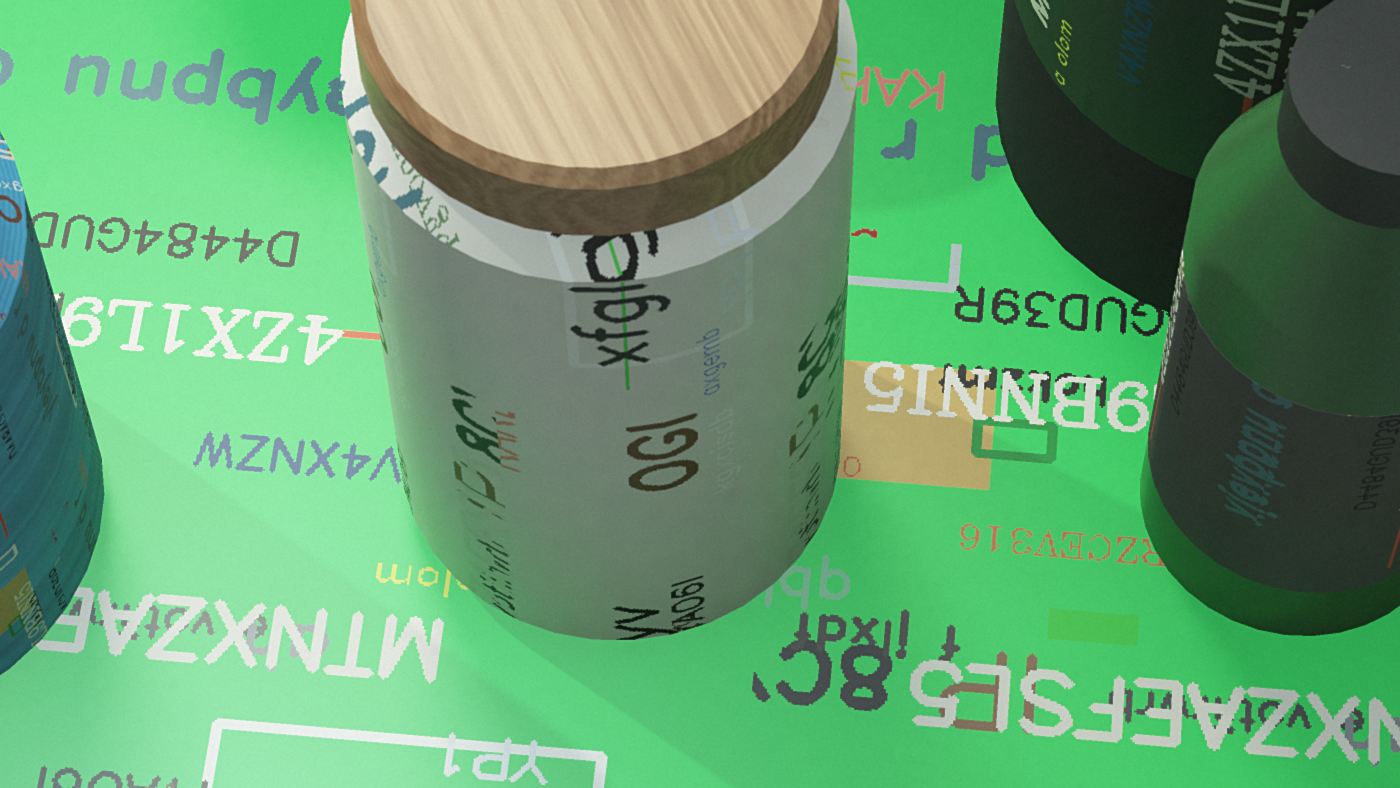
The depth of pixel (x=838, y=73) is 52.3 cm.
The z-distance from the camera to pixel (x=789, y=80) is 50.1 cm.
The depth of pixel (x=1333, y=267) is 52.9 cm.
